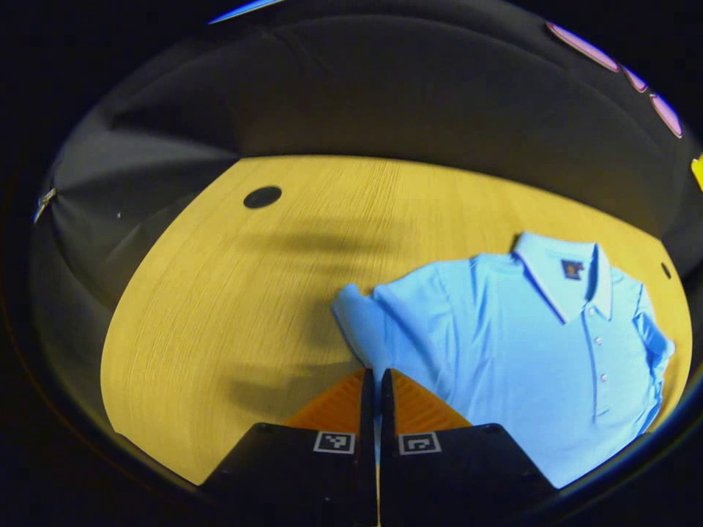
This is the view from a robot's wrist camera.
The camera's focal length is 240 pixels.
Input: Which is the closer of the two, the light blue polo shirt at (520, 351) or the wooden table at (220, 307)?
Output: the light blue polo shirt
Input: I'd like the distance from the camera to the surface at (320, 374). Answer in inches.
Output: 5.6 in
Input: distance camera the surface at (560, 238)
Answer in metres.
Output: 0.211 m
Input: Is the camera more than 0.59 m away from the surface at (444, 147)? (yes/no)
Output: no
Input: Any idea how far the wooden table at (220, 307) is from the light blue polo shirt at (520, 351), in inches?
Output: 9.6 in
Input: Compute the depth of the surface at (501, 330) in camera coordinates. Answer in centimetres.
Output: 14.6 cm
